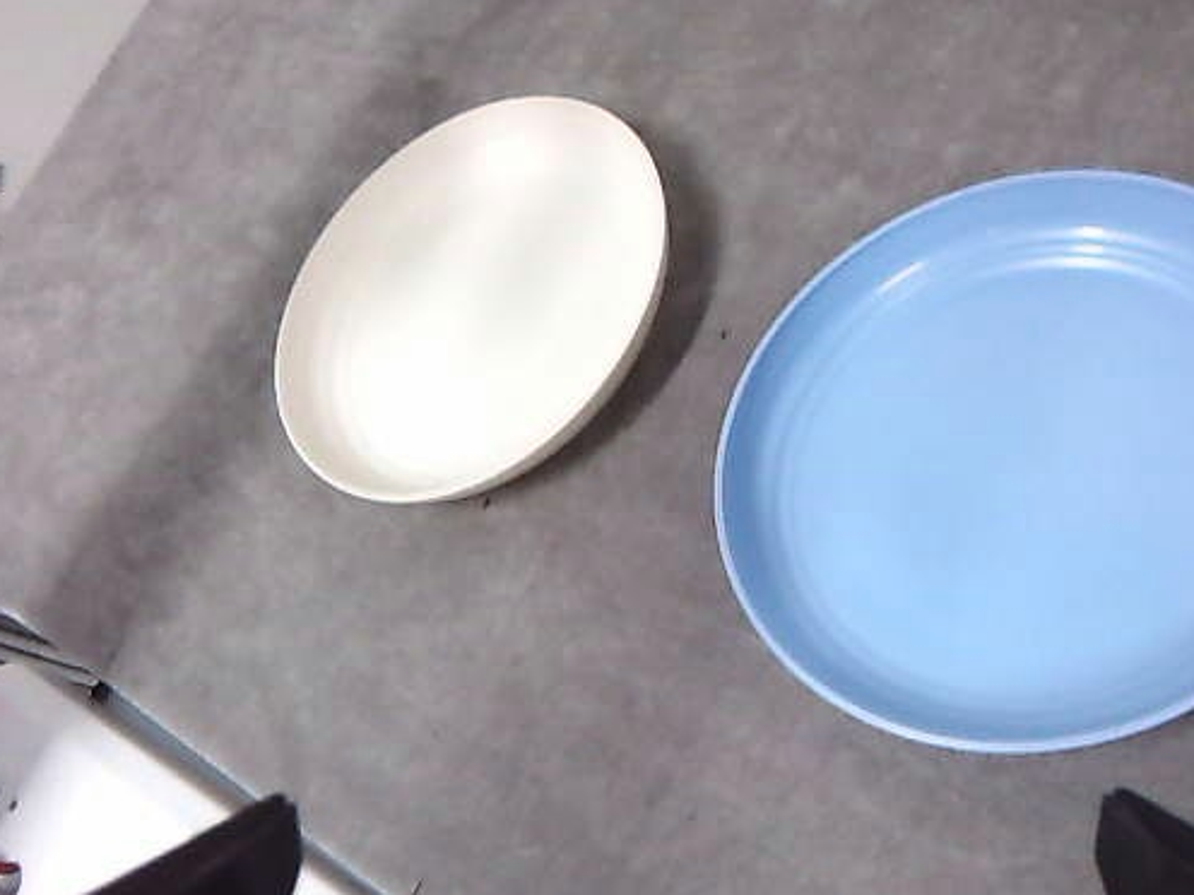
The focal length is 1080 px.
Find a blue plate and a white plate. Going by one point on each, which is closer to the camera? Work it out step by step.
Blue plate: at (1038, 465), depth ≈ 35.6 cm
White plate: at (477, 294), depth ≈ 49.8 cm
Comparison: 35.6 < 49.8
Closer to the camera: blue plate
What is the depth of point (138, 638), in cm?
51.8
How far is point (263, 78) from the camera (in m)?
0.639
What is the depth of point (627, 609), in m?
0.409
